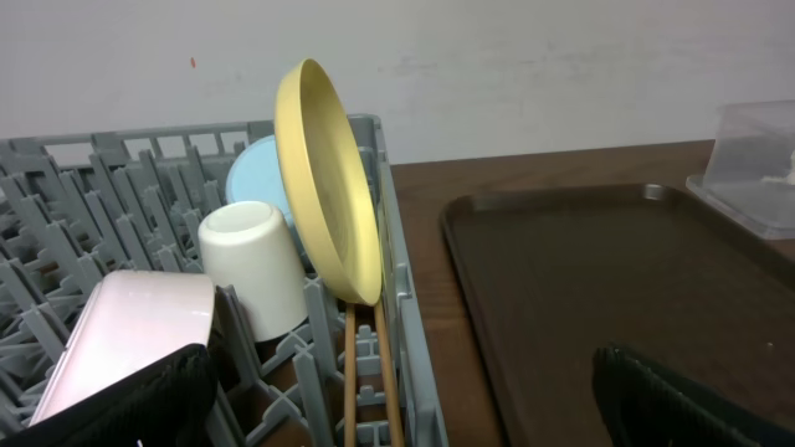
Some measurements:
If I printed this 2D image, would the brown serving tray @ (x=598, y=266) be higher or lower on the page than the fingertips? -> In the 2D image, the brown serving tray @ (x=598, y=266) appears higher than the fingertips.
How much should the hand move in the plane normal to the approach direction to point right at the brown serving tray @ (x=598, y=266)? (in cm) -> Move 18.9 centimeters right and 13.3 centimeters down.
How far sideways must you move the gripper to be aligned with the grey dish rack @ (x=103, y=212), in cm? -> I'd say 27.6 centimeters left.
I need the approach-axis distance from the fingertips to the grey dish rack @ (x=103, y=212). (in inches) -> Around 10.5 inches forward.
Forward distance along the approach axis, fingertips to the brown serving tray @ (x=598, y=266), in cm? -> 25.8 centimeters along the approach axis.
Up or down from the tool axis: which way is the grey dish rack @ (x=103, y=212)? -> Move the gripper down.
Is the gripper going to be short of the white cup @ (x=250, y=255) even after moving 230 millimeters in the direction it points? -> No
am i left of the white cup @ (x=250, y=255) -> No
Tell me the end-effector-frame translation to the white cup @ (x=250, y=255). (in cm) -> The gripper should go 9.8 centimeters left, 6.2 centimeters down and 15.7 centimeters forward.
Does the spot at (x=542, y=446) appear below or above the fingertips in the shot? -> The spot at (x=542, y=446) appears below the fingertips in the shot.
